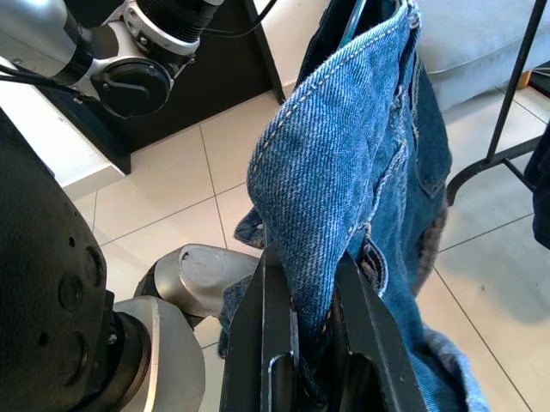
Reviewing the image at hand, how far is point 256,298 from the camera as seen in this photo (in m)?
0.071

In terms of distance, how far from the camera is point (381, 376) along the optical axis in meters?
0.061

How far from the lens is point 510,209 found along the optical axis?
92.4cm

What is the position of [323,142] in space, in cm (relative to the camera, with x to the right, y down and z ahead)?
(1.0, -1.2, 6.9)

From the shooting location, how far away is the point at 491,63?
0.859 m

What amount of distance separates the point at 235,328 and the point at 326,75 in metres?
0.053

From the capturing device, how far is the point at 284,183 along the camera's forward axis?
0.226 feet

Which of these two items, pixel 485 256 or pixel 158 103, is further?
pixel 485 256

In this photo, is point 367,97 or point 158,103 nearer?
point 367,97

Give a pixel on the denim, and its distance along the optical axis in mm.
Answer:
(326, 171), 69 mm

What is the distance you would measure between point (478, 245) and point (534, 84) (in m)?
0.571

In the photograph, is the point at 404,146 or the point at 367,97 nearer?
the point at 367,97

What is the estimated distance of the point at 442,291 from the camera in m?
0.865

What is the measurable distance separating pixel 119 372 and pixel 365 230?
0.238m

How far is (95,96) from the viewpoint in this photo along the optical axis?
0.314 meters

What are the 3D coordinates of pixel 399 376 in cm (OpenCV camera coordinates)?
(2.2, 3.1, 6.2)

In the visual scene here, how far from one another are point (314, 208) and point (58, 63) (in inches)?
11.86

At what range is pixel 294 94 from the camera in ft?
0.230
